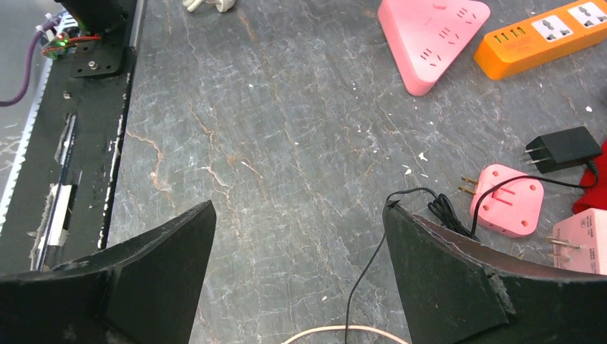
[request] If the plug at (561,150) is handed over to where the pink adapter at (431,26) sits, which way does it travel in the image, right or left?
[reply] Left.
[request] If a marble started at the plug and rolled straight toward the left edge of the photo, would it cross the photo's centre line?
[reply] Yes.
[request] If horizontal pixel positions are counted from the image's right edge, is the pink adapter's value larger or smaller than the gripper's?
[reply] Smaller.
[request] Compared with the plug, does the pink adapter have more room between it and the photo's top edge?
[reply] No.
